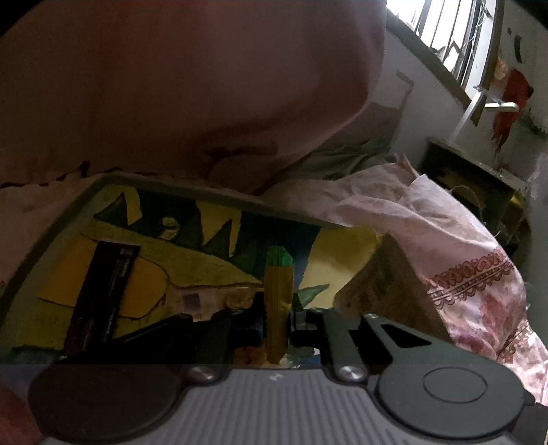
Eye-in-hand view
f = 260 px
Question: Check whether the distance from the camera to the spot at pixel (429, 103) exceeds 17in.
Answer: Yes.

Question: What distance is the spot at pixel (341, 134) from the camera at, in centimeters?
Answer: 62.8cm.

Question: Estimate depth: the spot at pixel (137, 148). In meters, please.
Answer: 0.391m.

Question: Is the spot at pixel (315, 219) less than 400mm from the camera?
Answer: Yes.

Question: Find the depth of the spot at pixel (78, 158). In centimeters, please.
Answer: 33.1cm.

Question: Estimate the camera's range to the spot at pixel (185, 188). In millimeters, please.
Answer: 275mm.

